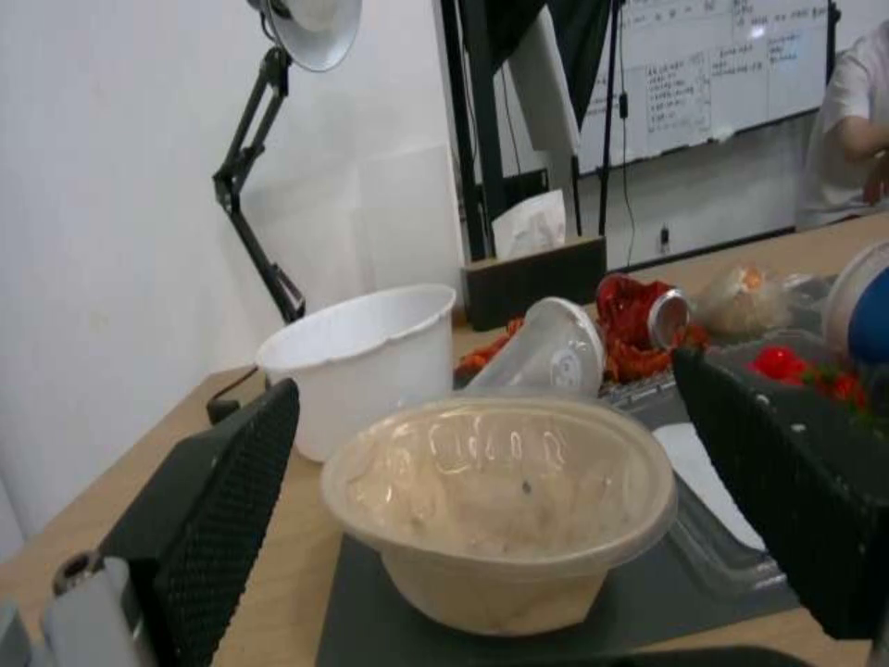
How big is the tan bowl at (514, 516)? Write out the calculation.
True span ~ 16.7 cm
Edges: (335, 516), (673, 516)
Span in pixels = 673 - 335 = 338 px
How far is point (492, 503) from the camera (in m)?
0.305
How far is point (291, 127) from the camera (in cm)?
74.8
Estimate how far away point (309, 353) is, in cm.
56.6
